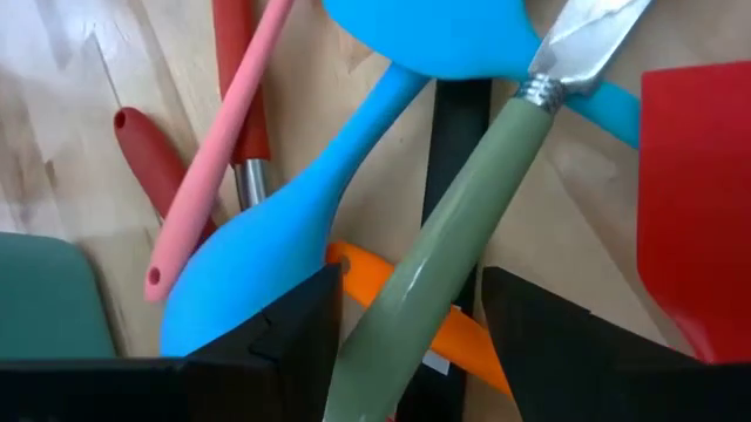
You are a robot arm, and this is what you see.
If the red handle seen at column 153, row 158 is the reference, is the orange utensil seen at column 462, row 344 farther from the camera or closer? closer
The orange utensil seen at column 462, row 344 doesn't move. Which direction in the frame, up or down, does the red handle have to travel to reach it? down
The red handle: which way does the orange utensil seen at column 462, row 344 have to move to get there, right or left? left
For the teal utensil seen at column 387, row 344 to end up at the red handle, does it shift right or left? left
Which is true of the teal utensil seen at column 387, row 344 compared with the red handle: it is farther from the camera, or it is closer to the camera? closer
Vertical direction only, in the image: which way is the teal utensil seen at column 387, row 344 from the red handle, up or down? down
